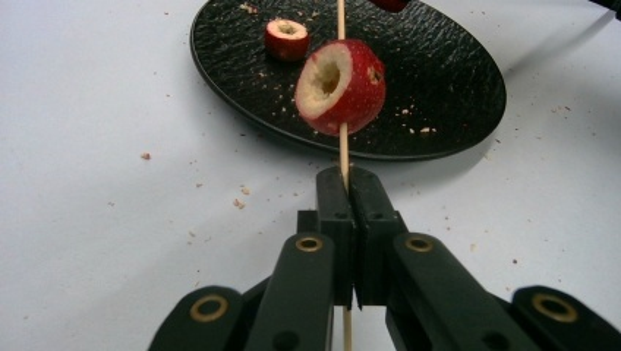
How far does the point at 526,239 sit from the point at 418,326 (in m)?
0.133

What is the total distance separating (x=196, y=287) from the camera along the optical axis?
126 mm

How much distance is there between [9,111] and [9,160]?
35 millimetres

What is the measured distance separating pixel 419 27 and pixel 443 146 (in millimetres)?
145

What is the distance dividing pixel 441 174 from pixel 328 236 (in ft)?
0.418

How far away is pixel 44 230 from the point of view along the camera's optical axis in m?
0.130

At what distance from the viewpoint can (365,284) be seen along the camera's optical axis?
0.077 m

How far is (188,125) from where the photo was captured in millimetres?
177

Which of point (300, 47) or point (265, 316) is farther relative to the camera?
point (300, 47)

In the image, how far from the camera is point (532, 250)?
160 mm

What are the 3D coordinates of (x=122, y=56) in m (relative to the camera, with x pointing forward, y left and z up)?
(0.205, 0.123, 0.078)

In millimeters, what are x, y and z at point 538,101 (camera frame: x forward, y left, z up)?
(248, -179, 58)

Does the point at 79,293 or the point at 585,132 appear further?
the point at 585,132

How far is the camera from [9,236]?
12.7 cm

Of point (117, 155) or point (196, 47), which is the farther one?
point (196, 47)

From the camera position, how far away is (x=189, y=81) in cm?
20.0

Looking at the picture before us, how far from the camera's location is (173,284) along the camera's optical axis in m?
0.125
